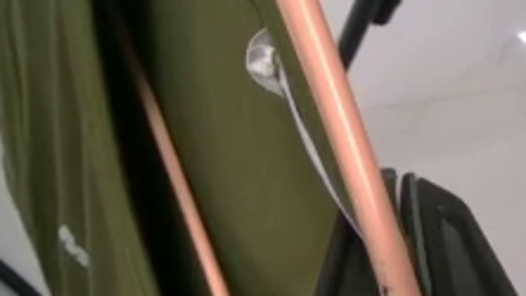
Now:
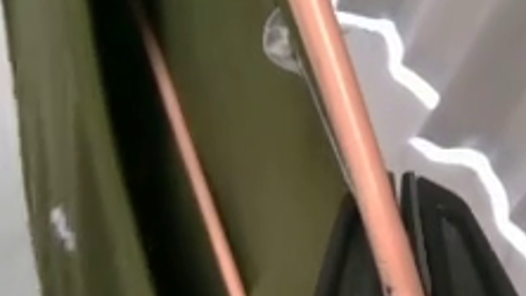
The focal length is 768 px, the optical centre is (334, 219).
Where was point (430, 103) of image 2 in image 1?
out of view
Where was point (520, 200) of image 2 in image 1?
out of view
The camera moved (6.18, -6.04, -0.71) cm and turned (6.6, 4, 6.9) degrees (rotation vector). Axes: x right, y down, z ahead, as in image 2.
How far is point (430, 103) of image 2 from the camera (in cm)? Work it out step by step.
Match in image 1: out of view, so can't triangulate
Estimated depth ≈ 158.4 cm
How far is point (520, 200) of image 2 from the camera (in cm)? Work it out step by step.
Match in image 1: out of view, so can't triangulate
Estimated depth ≈ 145.1 cm
